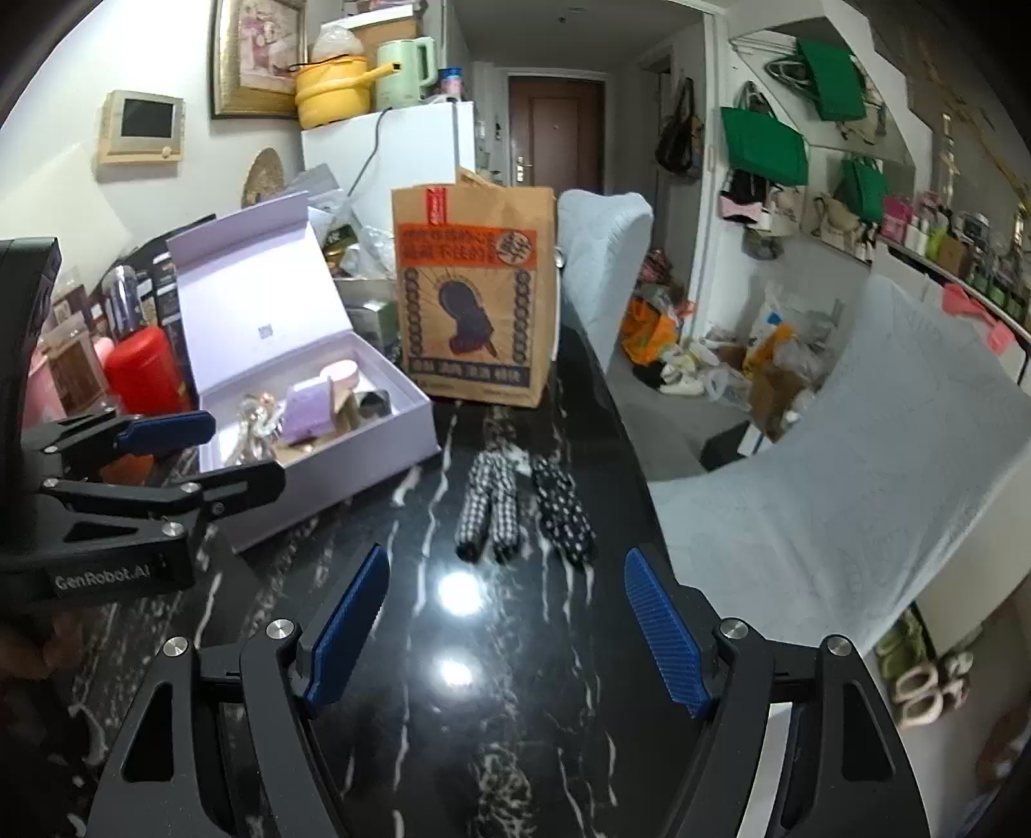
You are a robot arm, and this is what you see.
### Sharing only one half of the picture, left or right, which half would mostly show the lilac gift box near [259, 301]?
left

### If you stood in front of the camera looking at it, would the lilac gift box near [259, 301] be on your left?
no

